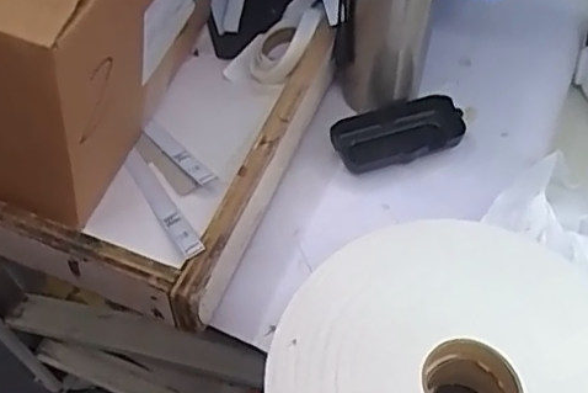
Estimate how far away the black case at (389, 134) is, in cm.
58.3
